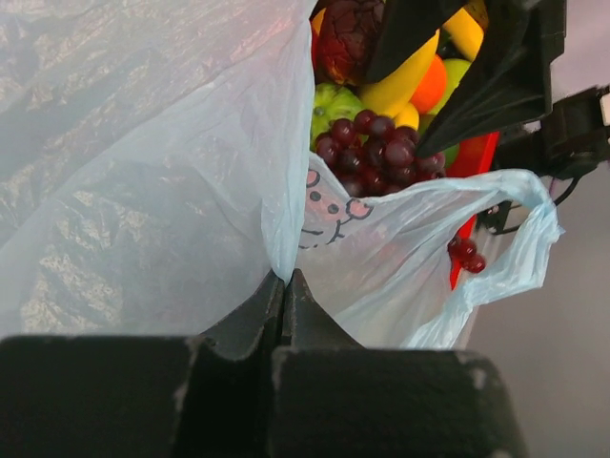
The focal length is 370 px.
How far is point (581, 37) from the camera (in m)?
0.62
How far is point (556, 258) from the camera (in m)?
0.56
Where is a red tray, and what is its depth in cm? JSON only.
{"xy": [475, 156], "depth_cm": 40.9}
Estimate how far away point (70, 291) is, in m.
0.24
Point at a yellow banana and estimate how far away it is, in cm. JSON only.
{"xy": [386, 97], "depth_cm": 34.5}
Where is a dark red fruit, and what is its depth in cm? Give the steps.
Location: (341, 131)
Endpoints: (334, 122), (353, 141)
Size in the image = sqrt((353 - 334)^2 + (141 - 122)^2) = 27 px
Physical size ≈ 2.1 cm
Distance = focal length * physical size / size in the image = 370 * 2.1 / 27 = 28.8 cm
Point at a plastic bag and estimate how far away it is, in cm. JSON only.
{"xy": [155, 116], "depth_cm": 27.1}
